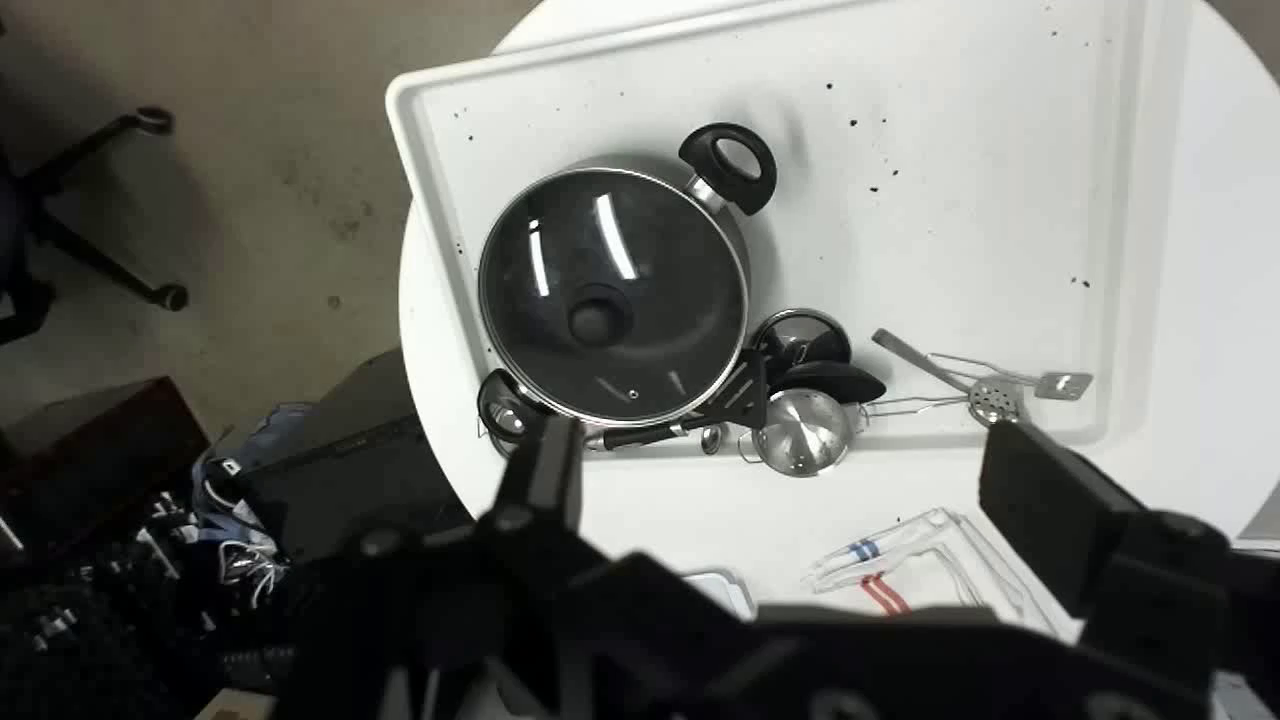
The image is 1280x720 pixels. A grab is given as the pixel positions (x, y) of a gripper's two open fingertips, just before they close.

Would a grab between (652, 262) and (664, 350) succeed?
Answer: No

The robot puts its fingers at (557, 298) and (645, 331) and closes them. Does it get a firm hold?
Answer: Yes

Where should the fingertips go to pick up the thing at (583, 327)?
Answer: [[596, 263], [611, 350]]

